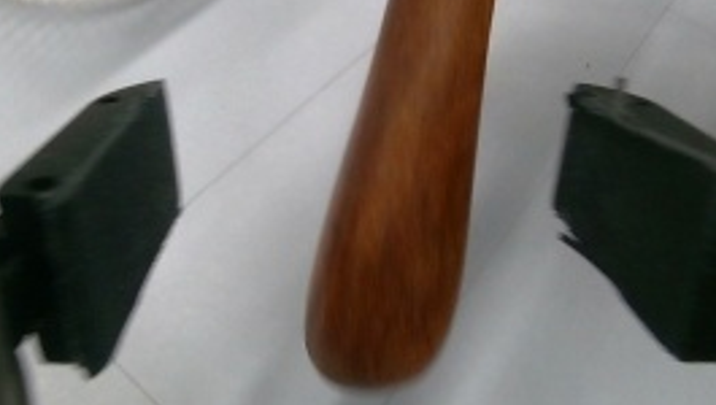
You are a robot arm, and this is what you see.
From the viewpoint of this photo, the spot at pixel (606, 290) is 21.8 cm away.
The nearer to the camera, of the spot at pixel (509, 311) and the spot at pixel (512, 157), is the spot at pixel (509, 311).
The spot at pixel (303, 195) lies at roughly 21.2 cm from the camera.
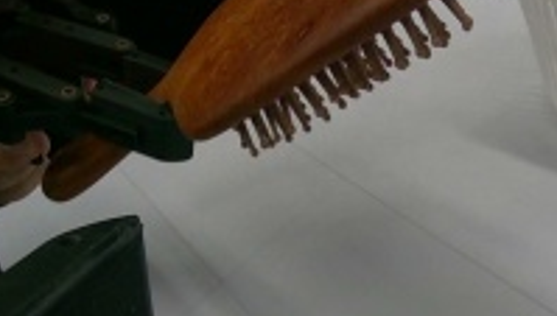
From the viewpoint of this photo, the spot at pixel (169, 241) is 40.3 cm away.
The nearer to the camera, of the spot at pixel (292, 194) and the spot at pixel (104, 191), is the spot at pixel (292, 194).
The spot at pixel (236, 264) lies at roughly 35.6 cm from the camera.
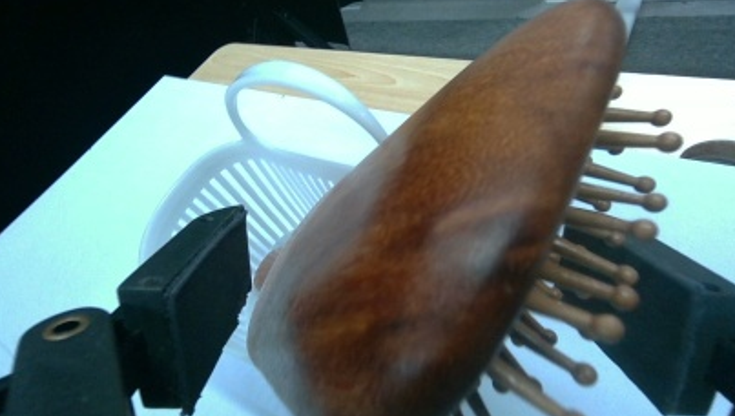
From the viewpoint of this photo, the spot at pixel (650, 163) is 24.1 cm away.
The nearer to the camera, of the spot at pixel (37, 83) and the spot at pixel (50, 239), is the spot at pixel (50, 239).
The spot at pixel (144, 176) lies at roughly 38.0 cm from the camera.
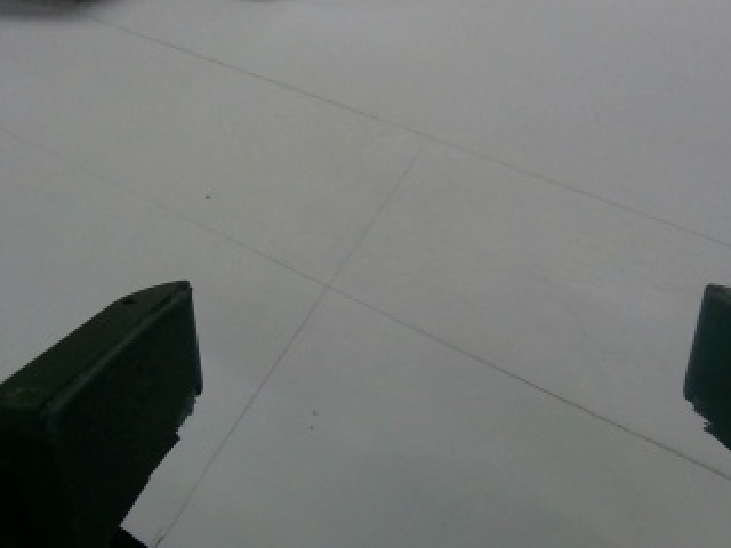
From the viewpoint of this photo, the spot at pixel (691, 439) is 16.4 cm away.
The nearer to the camera, of the spot at pixel (430, 341) and the spot at pixel (515, 482), is the spot at pixel (515, 482).
The spot at pixel (113, 129) lies at roughly 26.4 cm from the camera.
